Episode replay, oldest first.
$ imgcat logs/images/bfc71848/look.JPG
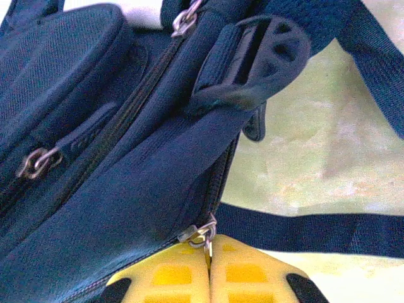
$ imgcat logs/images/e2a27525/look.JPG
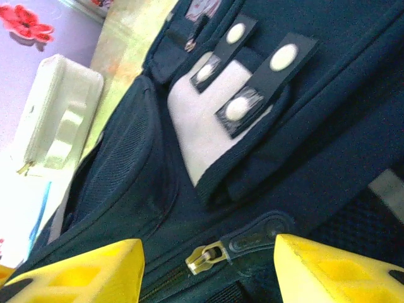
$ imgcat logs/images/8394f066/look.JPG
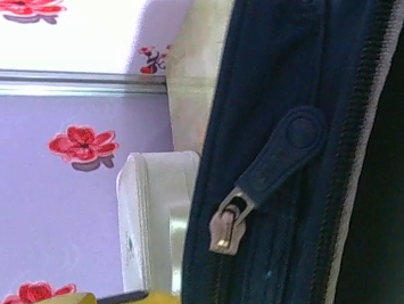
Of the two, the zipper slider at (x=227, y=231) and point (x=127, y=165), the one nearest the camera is the zipper slider at (x=227, y=231).
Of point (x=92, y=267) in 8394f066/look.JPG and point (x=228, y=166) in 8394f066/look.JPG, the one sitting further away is point (x=92, y=267) in 8394f066/look.JPG.
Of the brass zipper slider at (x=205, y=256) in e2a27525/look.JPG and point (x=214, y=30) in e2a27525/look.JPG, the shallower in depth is the brass zipper slider at (x=205, y=256) in e2a27525/look.JPG.
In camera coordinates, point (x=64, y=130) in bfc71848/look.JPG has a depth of 0.10 m.
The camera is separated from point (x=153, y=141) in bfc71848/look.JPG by 0.08 m.
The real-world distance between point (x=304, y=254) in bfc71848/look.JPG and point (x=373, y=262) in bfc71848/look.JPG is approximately 0.04 m.
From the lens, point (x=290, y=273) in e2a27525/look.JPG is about 0.08 m away.
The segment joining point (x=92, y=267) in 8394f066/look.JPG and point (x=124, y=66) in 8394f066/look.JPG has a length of 0.36 m.
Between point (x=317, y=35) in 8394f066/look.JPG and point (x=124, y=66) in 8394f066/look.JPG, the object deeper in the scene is point (x=124, y=66) in 8394f066/look.JPG.
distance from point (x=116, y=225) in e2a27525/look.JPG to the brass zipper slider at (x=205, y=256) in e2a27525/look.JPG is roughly 0.05 m
